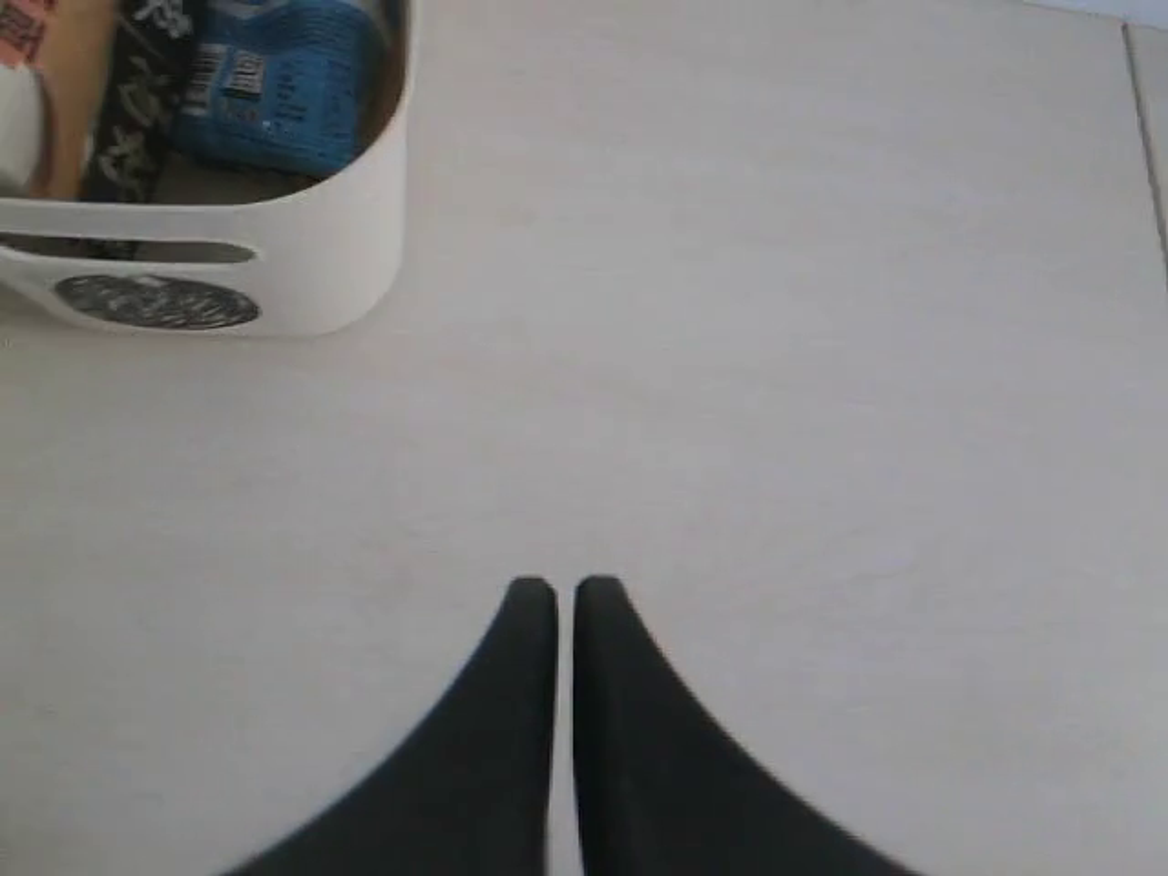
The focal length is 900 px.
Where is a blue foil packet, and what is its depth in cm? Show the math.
Position in the image: (285, 72)
Edges: (193, 65), (370, 91)
Apparent size = sqrt((370 - 193)^2 + (91 - 65)^2) = 179 px
Actual size: about 6.7 cm
Distance from the camera = focal length * actual size / apparent size = 900 * 6.7 / 179 = 33.7 cm
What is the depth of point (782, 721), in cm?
37.5
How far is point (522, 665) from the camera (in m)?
0.091
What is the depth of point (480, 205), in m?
0.419
